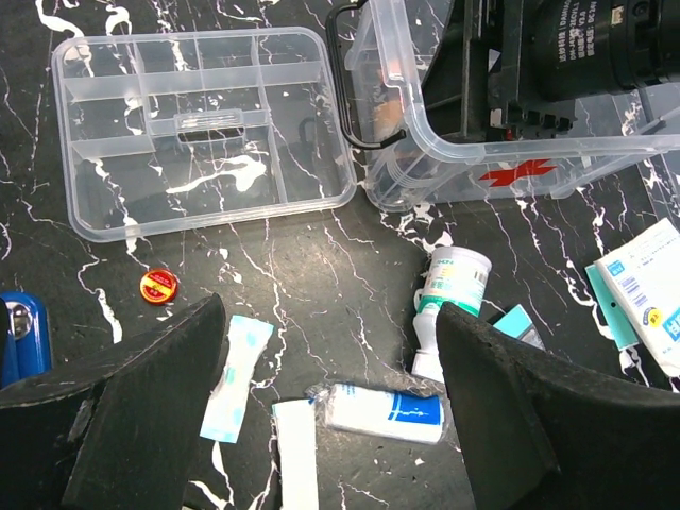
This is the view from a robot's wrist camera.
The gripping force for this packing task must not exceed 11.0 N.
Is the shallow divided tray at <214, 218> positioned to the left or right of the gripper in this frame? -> Left.
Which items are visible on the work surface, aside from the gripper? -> Divided tray, clear box, red tin, bottle, wrapped roll, strips, cartons
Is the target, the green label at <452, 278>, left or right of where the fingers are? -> Right.
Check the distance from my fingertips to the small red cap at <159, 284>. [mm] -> About 192 millimeters.
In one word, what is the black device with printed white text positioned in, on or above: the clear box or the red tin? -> Box
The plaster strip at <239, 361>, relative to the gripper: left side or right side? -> Left.
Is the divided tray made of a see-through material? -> Yes, the divided tray is see-through.
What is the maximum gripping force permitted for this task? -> 11.0 N
